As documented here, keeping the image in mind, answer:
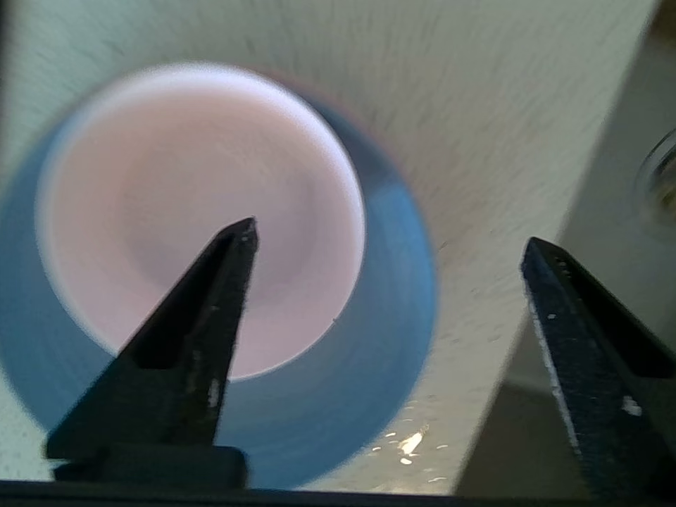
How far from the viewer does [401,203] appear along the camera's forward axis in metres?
0.208

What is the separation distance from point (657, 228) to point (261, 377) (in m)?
0.463

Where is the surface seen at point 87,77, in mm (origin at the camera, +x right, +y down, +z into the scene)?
(-109, -76, 200)

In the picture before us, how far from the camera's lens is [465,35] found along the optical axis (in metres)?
0.212

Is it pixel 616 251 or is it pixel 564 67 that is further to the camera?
pixel 616 251

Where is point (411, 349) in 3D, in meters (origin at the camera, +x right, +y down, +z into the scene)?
(0.036, 0.047, 0.220)

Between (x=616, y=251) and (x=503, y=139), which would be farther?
(x=616, y=251)

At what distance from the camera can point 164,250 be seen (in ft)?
0.721

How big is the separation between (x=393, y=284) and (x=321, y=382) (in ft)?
0.205

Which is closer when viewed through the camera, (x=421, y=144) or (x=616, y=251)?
(x=421, y=144)

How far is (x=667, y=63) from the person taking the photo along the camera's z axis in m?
0.435

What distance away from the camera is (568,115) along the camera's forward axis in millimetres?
227

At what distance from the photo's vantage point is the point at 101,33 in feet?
0.645

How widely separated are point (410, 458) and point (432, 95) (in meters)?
0.202

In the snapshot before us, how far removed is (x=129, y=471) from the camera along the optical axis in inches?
2.42

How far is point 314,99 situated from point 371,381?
0.451ft

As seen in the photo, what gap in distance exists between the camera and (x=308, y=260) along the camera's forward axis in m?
0.228

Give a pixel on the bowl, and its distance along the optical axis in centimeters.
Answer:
[191,210], 21.8 centimeters
